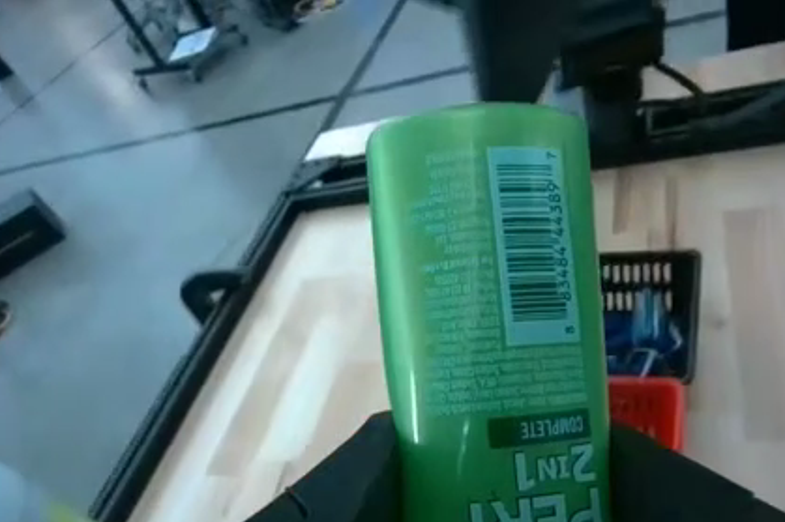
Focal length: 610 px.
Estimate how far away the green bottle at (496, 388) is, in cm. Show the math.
Actual span ≈ 3.4 cm
Opposite edges: (390, 396), (605, 380)
Span in pixels = sqrt((605 - 390)^2 + (396 - 380)^2) = 216 px
Distance = focal length * actual span / span in pixels = 610 * 3.4 / 216 = 9.6 cm
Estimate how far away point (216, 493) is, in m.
0.467
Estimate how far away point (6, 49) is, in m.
5.184
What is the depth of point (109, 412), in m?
1.946
